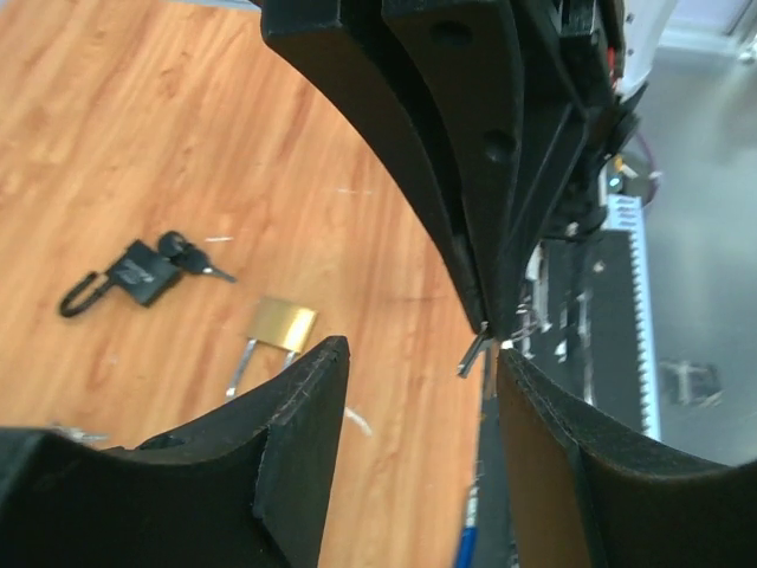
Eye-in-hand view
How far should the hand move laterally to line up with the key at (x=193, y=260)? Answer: 0.241m left
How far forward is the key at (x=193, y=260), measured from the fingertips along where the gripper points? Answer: 0.273m
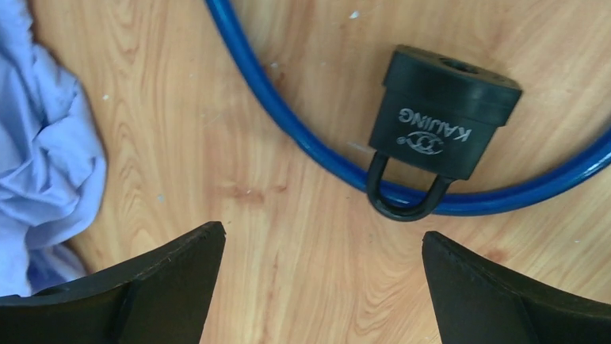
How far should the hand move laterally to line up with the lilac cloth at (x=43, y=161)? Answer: 0.212m left
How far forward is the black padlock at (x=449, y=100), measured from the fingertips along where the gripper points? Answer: 0.040m
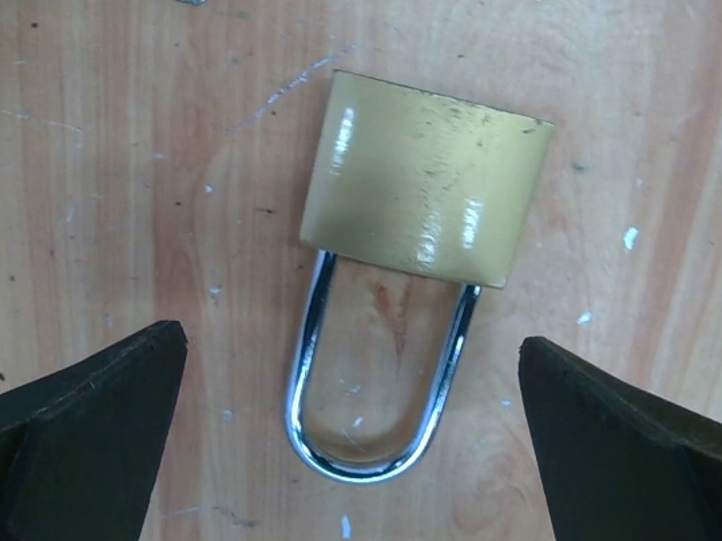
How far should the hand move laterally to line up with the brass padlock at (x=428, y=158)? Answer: 0.019m right
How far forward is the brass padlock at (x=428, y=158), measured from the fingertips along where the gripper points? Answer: 0.032m
